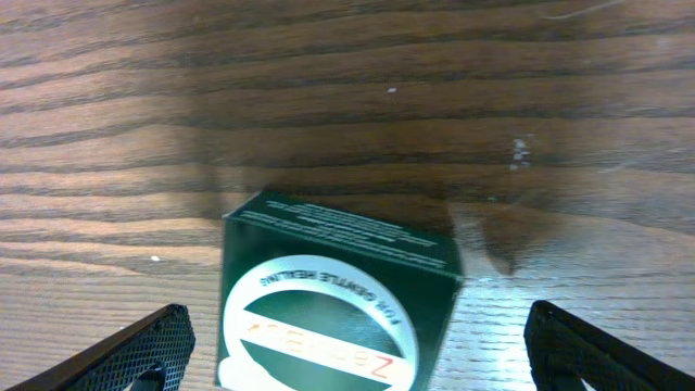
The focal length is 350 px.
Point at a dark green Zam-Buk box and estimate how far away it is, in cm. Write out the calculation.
Position in the image: (341, 280)
Opposite edges: (222, 289), (453, 302)
Size in the image = sqrt((453 - 222)^2 + (302 - 289)^2) = 231 px
True size ≈ 6.3 cm
Depth = focal length * true size / size in the image = 350 * 6.3 / 231 = 9.5 cm
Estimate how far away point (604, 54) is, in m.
0.088
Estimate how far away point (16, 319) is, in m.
0.161
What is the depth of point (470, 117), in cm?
9.8
